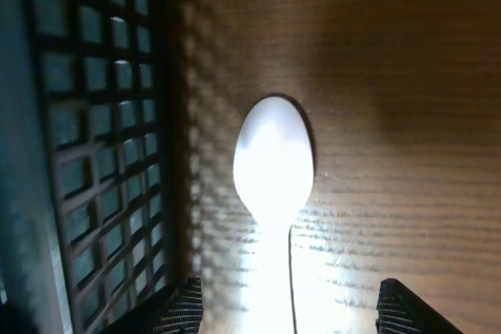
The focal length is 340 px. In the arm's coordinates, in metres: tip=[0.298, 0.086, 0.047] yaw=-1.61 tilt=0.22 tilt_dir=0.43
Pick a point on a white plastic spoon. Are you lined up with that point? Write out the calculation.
White plastic spoon: at (275, 170)
Going straight down, the gripper lands at: (301, 224)
Offset right in the image ≈ -0.011 m
Offset up in the image ≈ 0.026 m
Image right, in the arm's axes = (cos(yaw), sin(yaw)) = (cos(-1.61), sin(-1.61)) = (-0.039, -0.999)
Image up, in the arm's axes = (-sin(yaw), cos(yaw)) = (0.999, -0.039)
Move = offset right × image right + offset up × image up = -0.011 × (-0.039, -0.999) + 0.026 × (0.999, -0.039) = (0.026, 0.010) m
Goal = tip + move = (0.298, 0.086) + (0.026, 0.010) = (0.324, 0.096) m
Length of the move = √(0.026² + 0.010²) = 0.028 m
Lined up (within 0.02 m)? 0.028 ≥ 0.02, so no
